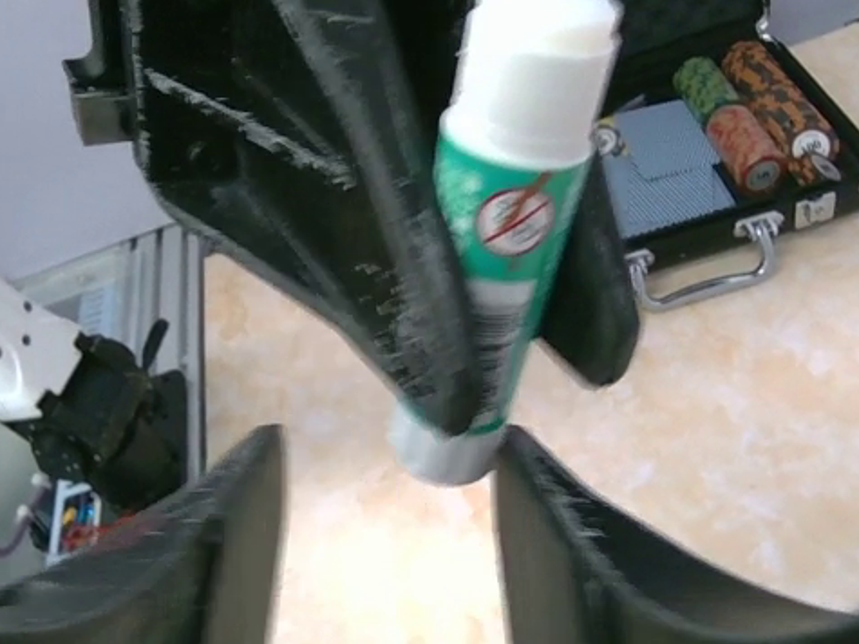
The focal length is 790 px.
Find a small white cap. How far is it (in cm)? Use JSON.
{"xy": [445, 460], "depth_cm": 12.8}
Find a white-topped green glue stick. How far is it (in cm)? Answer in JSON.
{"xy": [541, 26], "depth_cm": 8.7}
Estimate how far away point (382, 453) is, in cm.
57.9
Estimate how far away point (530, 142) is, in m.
0.093
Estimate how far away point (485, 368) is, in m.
0.108
